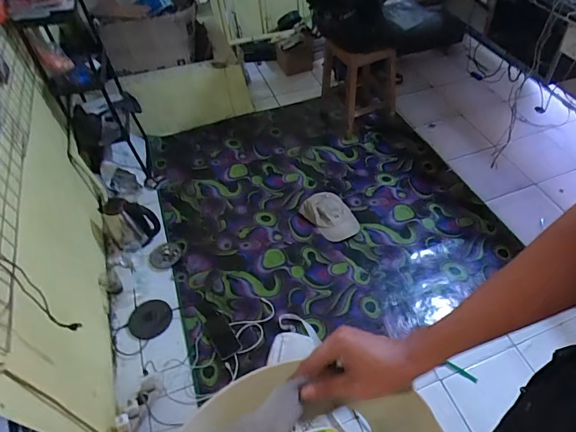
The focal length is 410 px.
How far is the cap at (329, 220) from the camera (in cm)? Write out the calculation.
Edge pixels: (310, 195), (352, 236)
Real size ≈ 25.0 cm
Apparent size = √((352 - 310)² + (236 - 195)²) = 59 px
Distance = focal length · real size / apparent size = 410 · 25.0 / 59 = 173.7 cm
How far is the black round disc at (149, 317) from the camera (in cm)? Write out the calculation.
Edge pixels: (127, 320), (172, 320)
Real size ≈ 16.0 cm
Apparent size = 172 - 127 = 45 px
Distance = focal length · real size / apparent size = 410 · 16.0 / 45 = 145.8 cm
